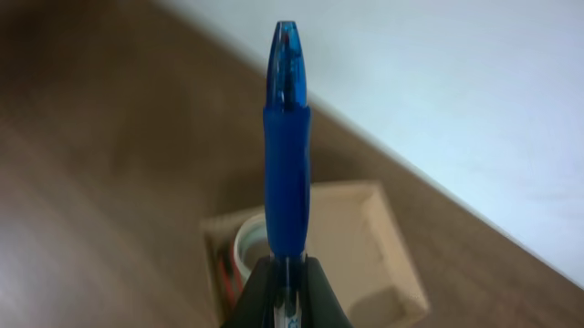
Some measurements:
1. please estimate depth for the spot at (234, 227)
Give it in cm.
Approximately 51.0 centimeters
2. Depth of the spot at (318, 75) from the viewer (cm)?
Approximately 55.9 centimeters
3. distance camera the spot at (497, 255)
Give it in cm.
Approximately 52.3 centimeters
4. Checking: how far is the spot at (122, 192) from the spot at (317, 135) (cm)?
Approximately 38.1 centimeters
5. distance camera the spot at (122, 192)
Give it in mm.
Approximately 526 millimeters
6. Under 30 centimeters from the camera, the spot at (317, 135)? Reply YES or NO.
NO
